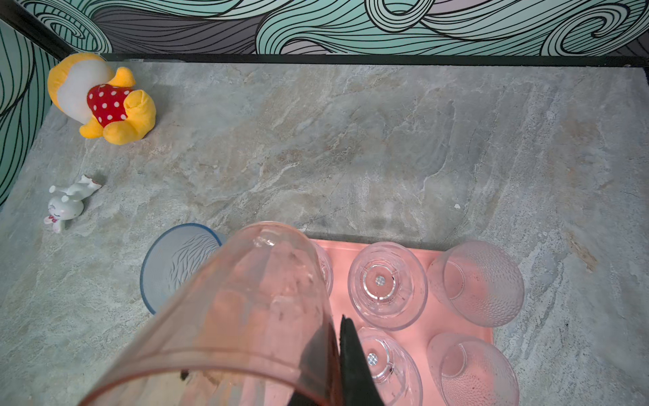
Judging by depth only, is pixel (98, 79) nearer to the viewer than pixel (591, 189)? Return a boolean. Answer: False
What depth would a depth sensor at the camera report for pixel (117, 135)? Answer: 37.0cm
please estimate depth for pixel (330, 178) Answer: 38.0cm
